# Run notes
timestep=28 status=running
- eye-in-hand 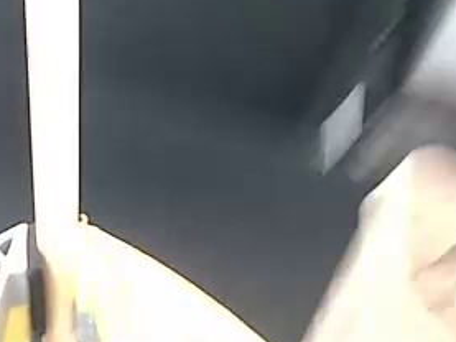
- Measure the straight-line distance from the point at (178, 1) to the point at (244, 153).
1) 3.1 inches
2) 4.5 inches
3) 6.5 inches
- 2)
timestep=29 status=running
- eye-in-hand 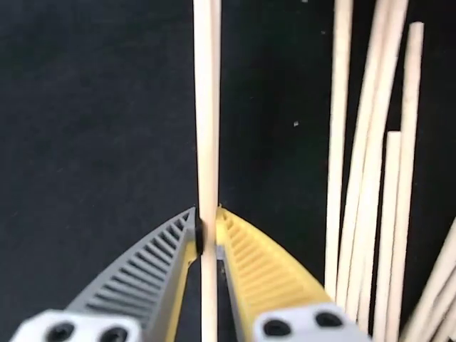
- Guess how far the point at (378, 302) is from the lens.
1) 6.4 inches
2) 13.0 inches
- 1)
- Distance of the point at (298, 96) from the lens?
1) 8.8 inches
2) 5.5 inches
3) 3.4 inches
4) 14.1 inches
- 2)
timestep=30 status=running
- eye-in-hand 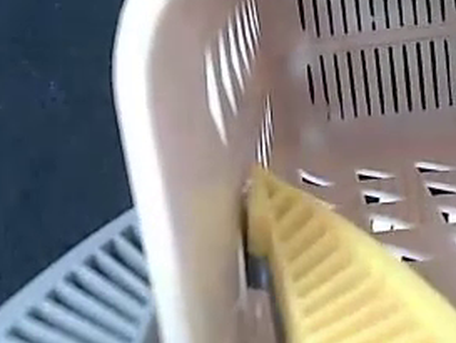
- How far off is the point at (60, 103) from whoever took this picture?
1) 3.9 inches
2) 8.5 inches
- 2)
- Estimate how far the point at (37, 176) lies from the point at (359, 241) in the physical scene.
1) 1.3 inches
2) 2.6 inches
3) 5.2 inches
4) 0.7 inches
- 3)
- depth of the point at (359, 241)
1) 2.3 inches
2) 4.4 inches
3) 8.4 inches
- 2)
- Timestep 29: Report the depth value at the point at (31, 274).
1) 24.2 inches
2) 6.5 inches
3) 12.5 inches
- 2)
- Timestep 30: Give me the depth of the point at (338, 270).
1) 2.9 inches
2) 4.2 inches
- 2)
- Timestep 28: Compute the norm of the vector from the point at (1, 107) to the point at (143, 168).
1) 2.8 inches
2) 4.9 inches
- 2)
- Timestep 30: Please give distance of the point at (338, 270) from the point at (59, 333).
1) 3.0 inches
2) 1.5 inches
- 2)
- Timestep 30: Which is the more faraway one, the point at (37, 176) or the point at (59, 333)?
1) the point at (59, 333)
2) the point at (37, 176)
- 2)
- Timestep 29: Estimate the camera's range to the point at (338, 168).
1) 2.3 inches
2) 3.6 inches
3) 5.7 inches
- 3)
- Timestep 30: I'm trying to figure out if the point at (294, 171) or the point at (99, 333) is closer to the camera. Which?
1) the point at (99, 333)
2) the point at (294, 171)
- 1)
